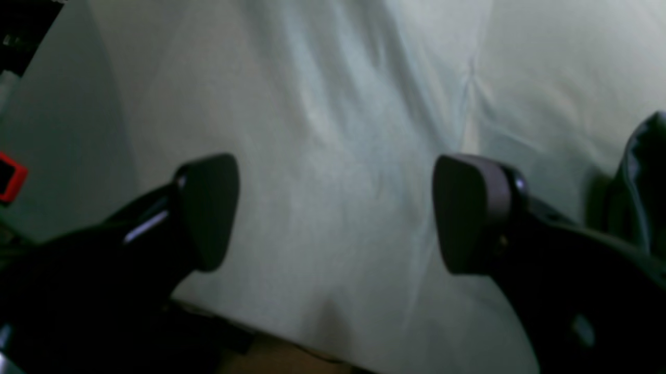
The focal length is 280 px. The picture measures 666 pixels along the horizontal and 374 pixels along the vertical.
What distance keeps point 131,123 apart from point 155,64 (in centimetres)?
5.2

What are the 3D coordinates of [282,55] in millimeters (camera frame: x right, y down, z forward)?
(-46, -110, 232)

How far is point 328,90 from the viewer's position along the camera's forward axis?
0.23m

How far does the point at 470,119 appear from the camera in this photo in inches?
9.19

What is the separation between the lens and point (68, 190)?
0.20 metres

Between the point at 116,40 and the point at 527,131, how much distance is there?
13.51 inches

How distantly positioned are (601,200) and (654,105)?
11.2 centimetres

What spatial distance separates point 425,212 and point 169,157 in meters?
0.20

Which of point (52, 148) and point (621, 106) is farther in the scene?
point (621, 106)

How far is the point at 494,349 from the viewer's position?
210 millimetres

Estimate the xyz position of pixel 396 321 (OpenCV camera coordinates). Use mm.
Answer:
(43, 97, 208)

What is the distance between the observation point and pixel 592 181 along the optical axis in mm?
233

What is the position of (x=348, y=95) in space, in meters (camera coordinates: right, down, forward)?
(0.008, -0.077, 0.230)

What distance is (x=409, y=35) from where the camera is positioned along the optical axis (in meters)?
0.24

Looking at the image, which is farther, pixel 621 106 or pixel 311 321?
pixel 621 106

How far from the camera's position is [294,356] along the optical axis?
0.658 feet

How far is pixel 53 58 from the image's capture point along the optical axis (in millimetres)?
216

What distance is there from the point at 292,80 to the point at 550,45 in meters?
0.23

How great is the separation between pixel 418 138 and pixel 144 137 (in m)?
0.21

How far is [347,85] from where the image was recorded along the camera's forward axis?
0.759 ft
